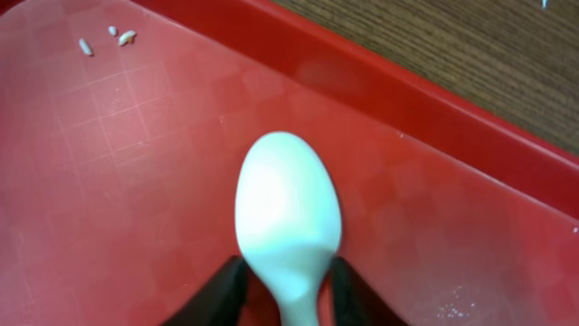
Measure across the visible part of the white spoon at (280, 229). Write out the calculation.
Real span ≈ 3.4 cm
Edges: (236, 229), (340, 229)
Span in the image = 340 − 236 = 104 px
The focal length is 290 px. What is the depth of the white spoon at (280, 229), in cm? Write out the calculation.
Distance = focal length × real span ÷ span in the image = 290 × 3.4 ÷ 104 = 9.5 cm
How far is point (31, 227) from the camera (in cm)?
9.5
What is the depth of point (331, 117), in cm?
10.6
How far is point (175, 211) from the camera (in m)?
0.10
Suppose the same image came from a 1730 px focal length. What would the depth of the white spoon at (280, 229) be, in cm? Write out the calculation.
Distance = focal length × real span ÷ span in the image = 1730 × 3.4 ÷ 104 = 56.6 cm
